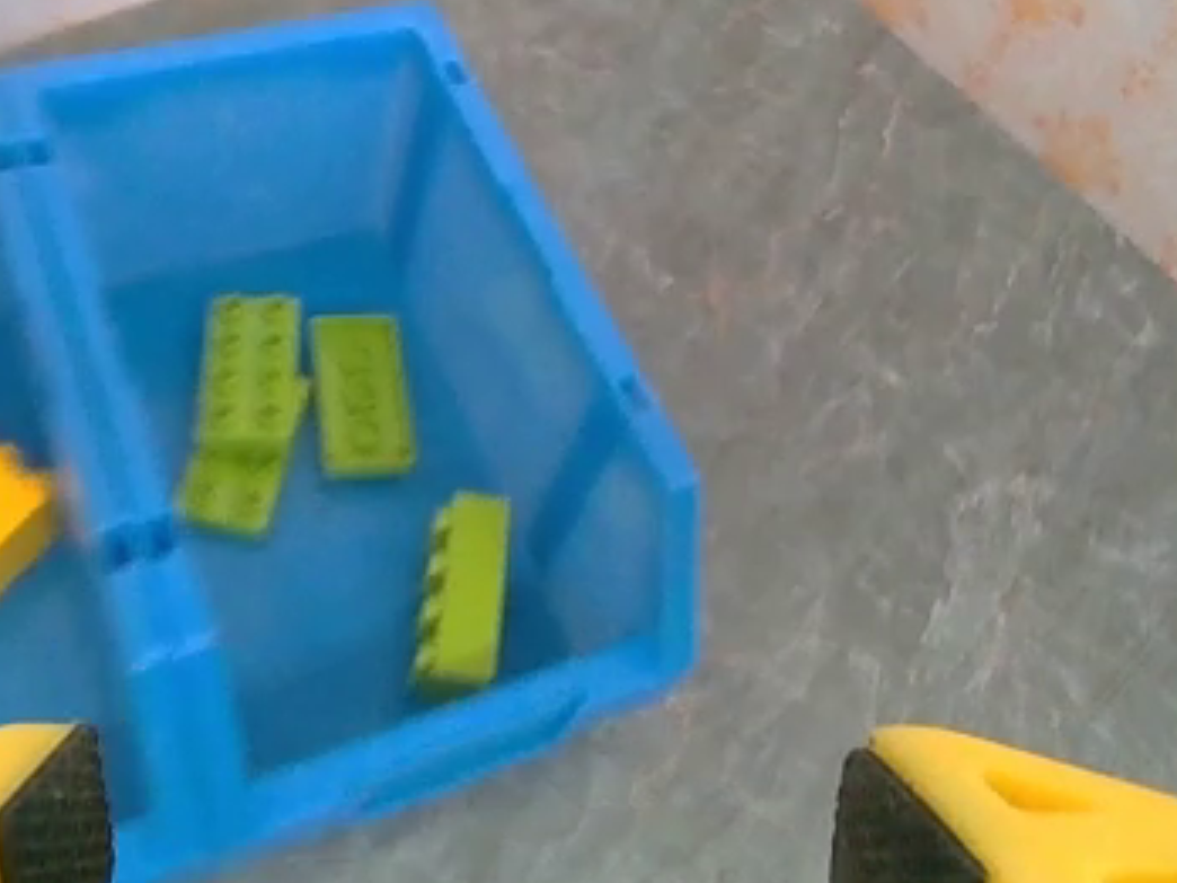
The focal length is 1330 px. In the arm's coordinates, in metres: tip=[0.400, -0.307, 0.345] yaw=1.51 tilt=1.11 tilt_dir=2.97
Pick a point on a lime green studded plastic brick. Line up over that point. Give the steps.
Lime green studded plastic brick: pixel (370, 441)
Going straight down, the gripper lands: below the picture
Gap right in the picture ≈ 0.028 m
Gap up in the picture ≈ 0.217 m
Picture right, in the arm's axes = (cos(yaw), sin(yaw)) = (cos(1.51), sin(1.51)) = (0.061, 0.998)
Picture up, in the arm's axes = (-sin(yaw), cos(yaw)) = (-0.998, 0.061)
Move = gap right · picture right + gap up · picture up = 0.028 · (0.061, 0.998) + 0.217 · (-0.998, 0.061) = (-0.215, 0.041) m
Target = tip + move = (0.400, -0.307) + (-0.215, 0.041) = (0.185, -0.266) m
Distance to move = √((-0.215)² + 0.041²) = 0.219 m
Already lined up (within 0.02 m)? 0.219 ≥ 0.02, so no
